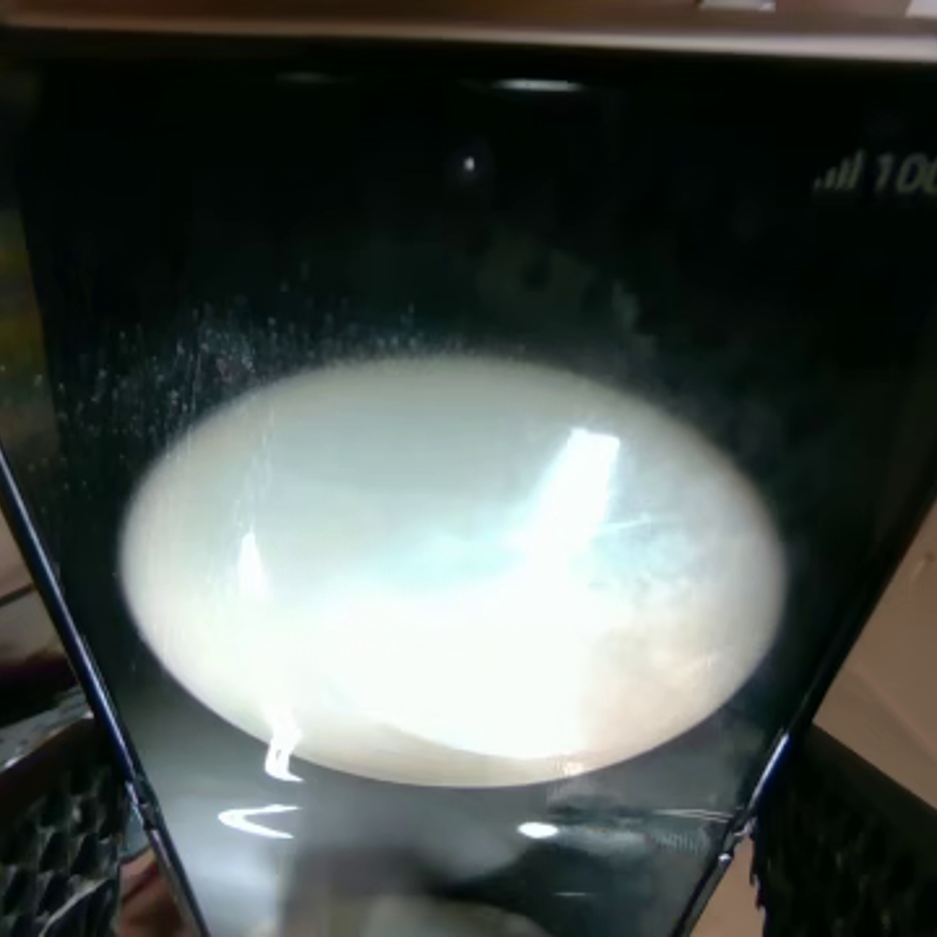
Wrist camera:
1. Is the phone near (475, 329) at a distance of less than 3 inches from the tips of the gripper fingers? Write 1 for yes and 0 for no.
1
